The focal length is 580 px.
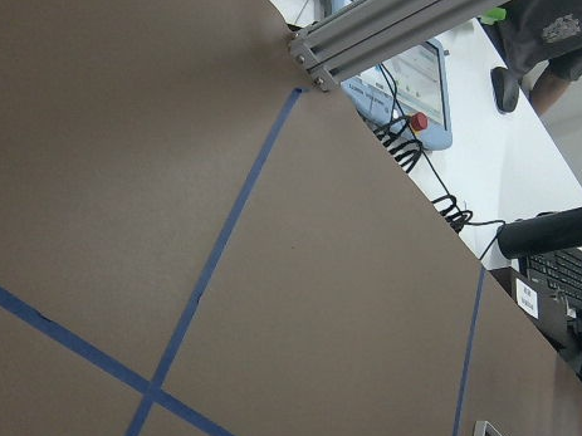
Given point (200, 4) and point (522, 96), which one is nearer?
point (200, 4)

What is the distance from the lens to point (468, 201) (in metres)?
1.07

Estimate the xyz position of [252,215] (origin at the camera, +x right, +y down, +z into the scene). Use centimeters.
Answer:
(-3.5, -0.2, 53.6)

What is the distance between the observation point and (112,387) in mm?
407

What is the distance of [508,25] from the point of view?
1.52 meters

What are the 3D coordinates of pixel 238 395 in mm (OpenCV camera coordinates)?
(-43, 145, 480)

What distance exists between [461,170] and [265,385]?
70.5 cm

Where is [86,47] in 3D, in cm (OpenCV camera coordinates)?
(-15.6, -13.0, 45.3)

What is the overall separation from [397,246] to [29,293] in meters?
0.43

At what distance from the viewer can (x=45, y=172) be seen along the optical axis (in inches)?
16.08

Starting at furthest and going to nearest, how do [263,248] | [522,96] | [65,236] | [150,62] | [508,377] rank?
[522,96] → [508,377] → [263,248] → [150,62] → [65,236]

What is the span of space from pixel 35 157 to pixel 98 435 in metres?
0.19

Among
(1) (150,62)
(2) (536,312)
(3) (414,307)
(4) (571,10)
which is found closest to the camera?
(1) (150,62)

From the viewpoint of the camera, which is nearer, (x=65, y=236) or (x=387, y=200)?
(x=65, y=236)

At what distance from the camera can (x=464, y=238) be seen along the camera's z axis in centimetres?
102.8

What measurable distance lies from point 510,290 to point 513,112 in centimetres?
53.2

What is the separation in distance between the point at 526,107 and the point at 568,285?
0.43m

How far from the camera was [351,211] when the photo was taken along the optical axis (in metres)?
0.64

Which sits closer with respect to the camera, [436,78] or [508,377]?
[508,377]

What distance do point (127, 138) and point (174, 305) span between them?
0.14m

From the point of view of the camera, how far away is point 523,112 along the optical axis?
4.495 ft

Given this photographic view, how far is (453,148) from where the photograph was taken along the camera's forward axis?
1070mm

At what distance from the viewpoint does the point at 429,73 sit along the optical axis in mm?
1003
